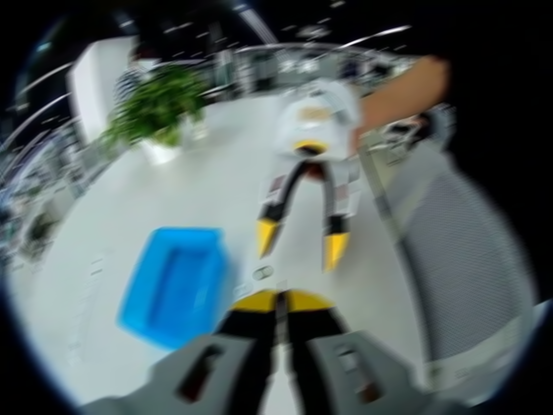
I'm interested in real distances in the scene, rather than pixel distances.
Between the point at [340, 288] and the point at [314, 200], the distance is 18.0 centimeters.
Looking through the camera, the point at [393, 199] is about 30.8 centimeters away.
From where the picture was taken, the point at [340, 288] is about 21.6 centimeters away.
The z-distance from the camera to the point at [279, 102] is 115.7 centimeters.
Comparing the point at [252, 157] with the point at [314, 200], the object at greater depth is the point at [252, 157].
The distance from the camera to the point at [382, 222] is 29.3 centimeters.
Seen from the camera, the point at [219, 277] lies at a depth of 22.7 centimeters.
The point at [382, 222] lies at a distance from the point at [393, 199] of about 5.9 centimeters.
